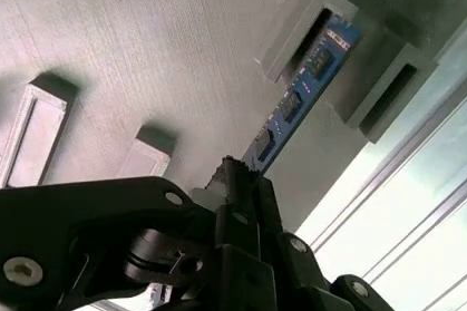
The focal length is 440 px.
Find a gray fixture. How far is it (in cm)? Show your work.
Location: (49, 97)
Opposite edges: (13, 127), (56, 142)
Span in pixels = sqrt((56 - 13)^2 + (142 - 127)^2) = 46 px
Physical span ≈ 1.8 cm
Distance = focal length * physical span / span in pixels = 440 * 1.8 / 46 = 17.2 cm
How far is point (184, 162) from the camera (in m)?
0.203
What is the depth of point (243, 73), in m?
0.181
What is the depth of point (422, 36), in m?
0.171
